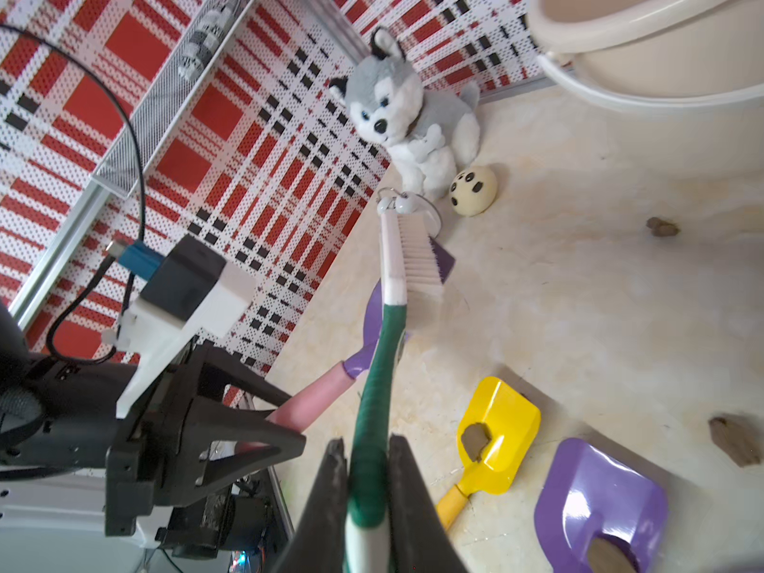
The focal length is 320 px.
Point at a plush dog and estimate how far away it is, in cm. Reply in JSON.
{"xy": [408, 118], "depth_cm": 45.7}
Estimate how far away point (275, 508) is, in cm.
47.8
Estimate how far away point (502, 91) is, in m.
0.561
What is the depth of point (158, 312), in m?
0.164
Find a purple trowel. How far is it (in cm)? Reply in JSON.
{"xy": [599, 500], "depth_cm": 22.9}
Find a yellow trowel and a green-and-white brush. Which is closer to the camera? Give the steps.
Yellow trowel: pixel (500, 422), depth ≈ 29.9 cm
Green-and-white brush: pixel (408, 257), depth ≈ 17.8 cm
Comparison: 17.8 < 29.9
Answer: green-and-white brush
